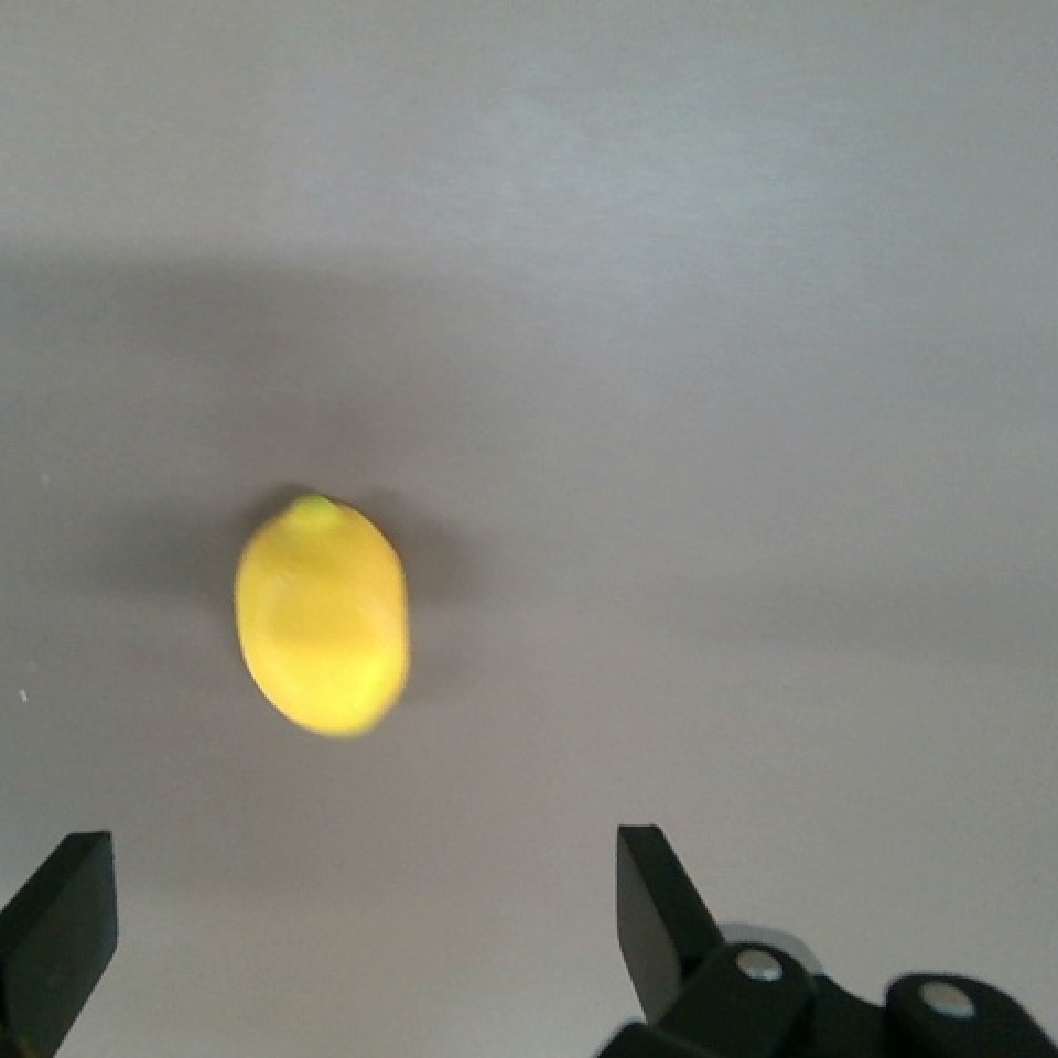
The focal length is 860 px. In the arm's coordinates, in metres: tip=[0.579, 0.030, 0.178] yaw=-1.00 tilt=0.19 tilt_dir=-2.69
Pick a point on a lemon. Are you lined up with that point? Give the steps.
Lemon: at (320, 585)
Going straight down, the gripper lands at: (396, 574)
Error right in the image ≈ -0.024 m
Error up in the image ≈ 0.003 m
Image right, in the arm's axes = (cos(yaw), sin(yaw)) = (cos(-1.00), sin(-1.00)) = (0.540, -0.841)
Image up, in the arm's axes = (-sin(yaw), cos(yaw)) = (0.841, 0.540)
Move = error right × image right + error up × image up = -0.024 × (0.540, -0.841) + 0.003 × (0.841, 0.540) = (-0.010, 0.022) m
Target = tip + move = (0.579, 0.030) + (-0.010, 0.022) = (0.569, 0.052) m
Distance to move = √((-0.010)² + 0.022²) = 0.024 m
Lined up (within 0.02 m)? 0.024 ≥ 0.02, so no
